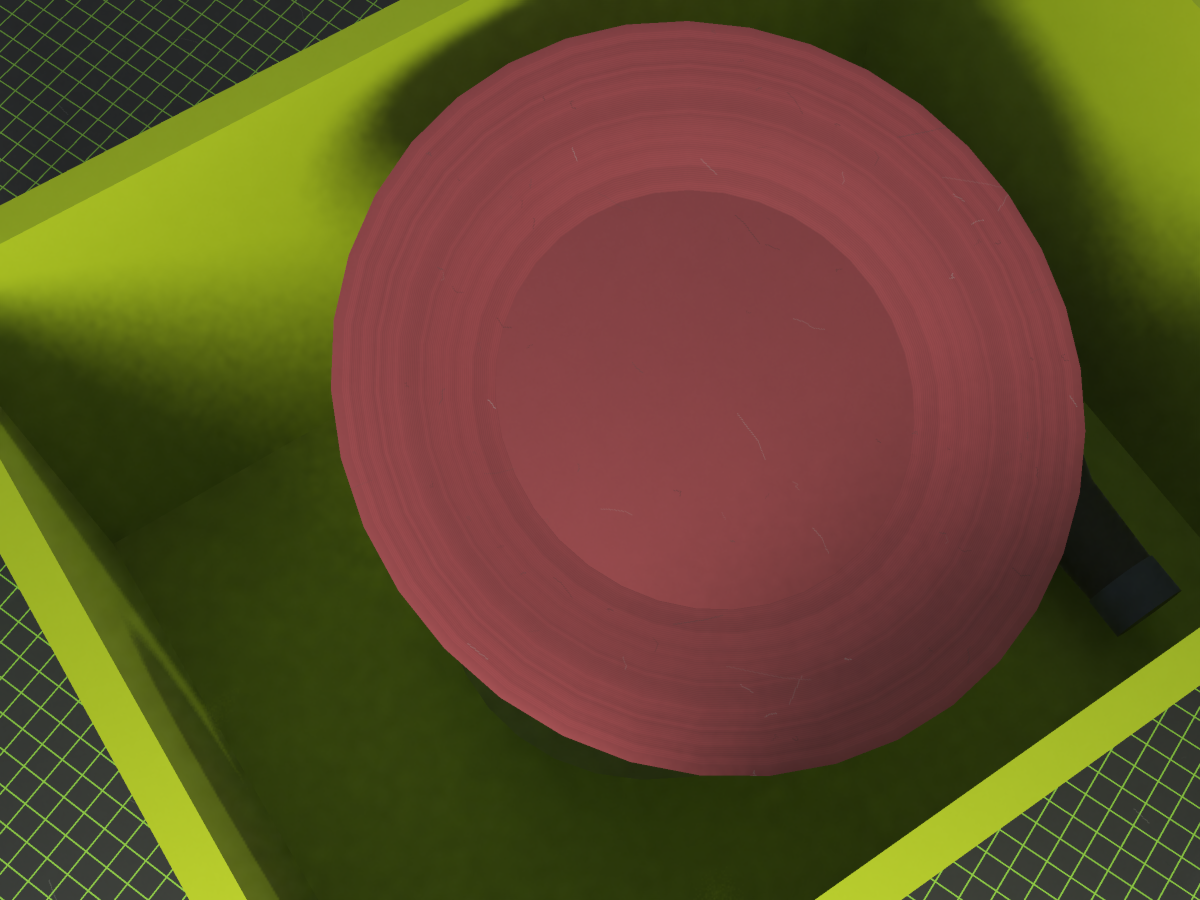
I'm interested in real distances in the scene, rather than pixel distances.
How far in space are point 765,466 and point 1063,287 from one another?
0.221 m

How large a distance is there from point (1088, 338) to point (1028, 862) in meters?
0.212

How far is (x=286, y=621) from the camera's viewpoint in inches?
25.15

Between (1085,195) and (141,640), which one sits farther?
(1085,195)

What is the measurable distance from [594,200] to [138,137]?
0.139 meters

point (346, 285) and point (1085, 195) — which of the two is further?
point (1085, 195)

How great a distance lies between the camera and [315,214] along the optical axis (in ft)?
1.769

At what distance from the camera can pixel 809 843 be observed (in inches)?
23.93

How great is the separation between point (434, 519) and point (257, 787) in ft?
0.696

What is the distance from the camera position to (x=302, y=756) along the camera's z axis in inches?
24.33

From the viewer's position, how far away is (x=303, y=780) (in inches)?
24.19

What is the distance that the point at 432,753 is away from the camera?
2.031 feet

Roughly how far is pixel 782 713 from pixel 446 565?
0.107 meters

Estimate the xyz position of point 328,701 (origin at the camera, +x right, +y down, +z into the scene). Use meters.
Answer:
(-0.107, 0.099, 0.627)

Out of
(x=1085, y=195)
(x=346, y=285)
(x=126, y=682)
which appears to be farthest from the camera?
(x=1085, y=195)

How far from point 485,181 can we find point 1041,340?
18.3cm

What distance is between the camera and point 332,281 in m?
0.582

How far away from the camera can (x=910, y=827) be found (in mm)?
611

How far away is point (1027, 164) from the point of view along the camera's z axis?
0.623 metres

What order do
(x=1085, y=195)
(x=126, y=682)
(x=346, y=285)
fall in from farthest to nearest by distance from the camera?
(x=1085, y=195) → (x=346, y=285) → (x=126, y=682)

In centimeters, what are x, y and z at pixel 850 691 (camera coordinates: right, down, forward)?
(7.4, 7.1, 46.7)

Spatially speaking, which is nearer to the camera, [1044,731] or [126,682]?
[126,682]

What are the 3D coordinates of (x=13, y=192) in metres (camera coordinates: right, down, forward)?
(-0.265, -0.116, 0.717)
